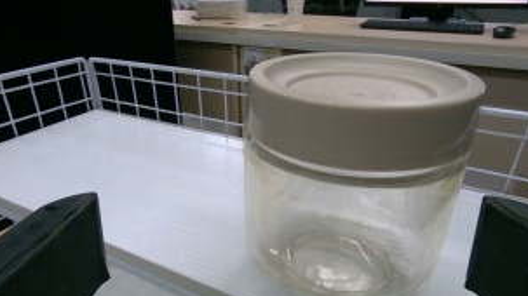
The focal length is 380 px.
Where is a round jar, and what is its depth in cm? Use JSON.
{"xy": [363, 119], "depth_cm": 10.5}
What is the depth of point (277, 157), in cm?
12.5
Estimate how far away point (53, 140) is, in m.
0.313
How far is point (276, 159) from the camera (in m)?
0.126
